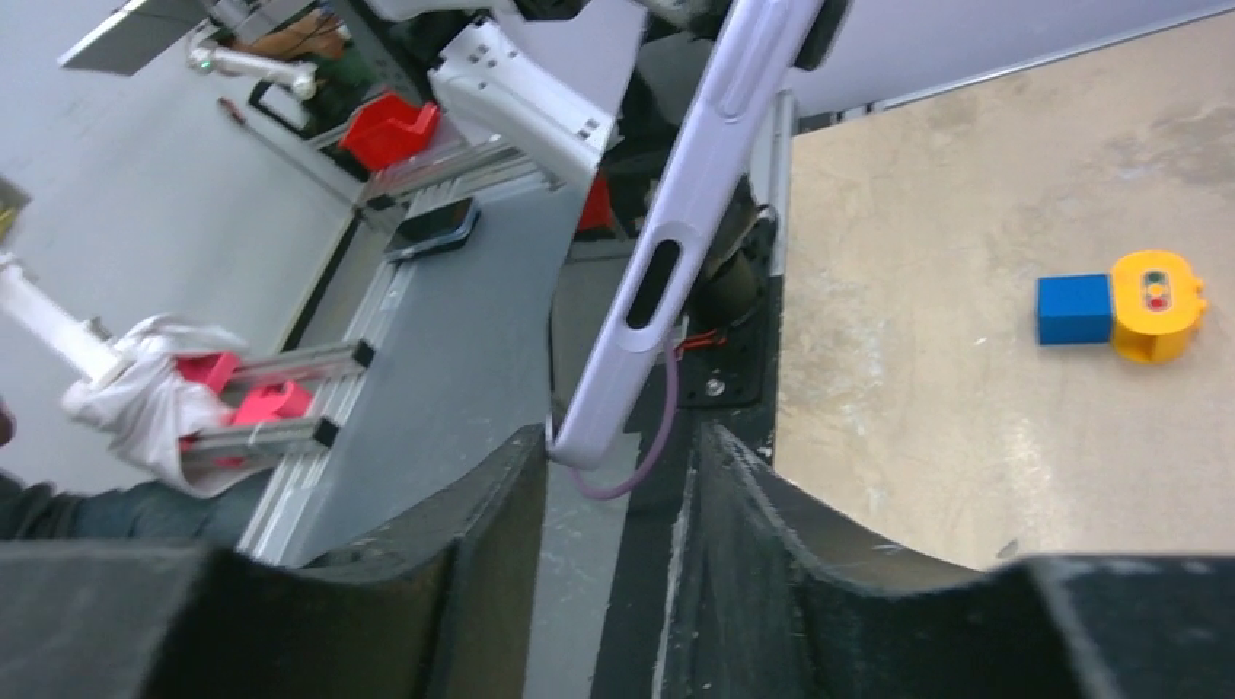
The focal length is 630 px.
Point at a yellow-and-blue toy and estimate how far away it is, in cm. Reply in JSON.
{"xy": [1133, 306], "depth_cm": 36.9}
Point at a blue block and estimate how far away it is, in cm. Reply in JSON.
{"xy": [1074, 297], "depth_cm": 38.8}
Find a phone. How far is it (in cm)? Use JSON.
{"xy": [434, 232], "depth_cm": 83.6}
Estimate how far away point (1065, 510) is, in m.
0.355
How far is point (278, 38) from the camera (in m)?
1.339
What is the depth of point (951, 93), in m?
0.583
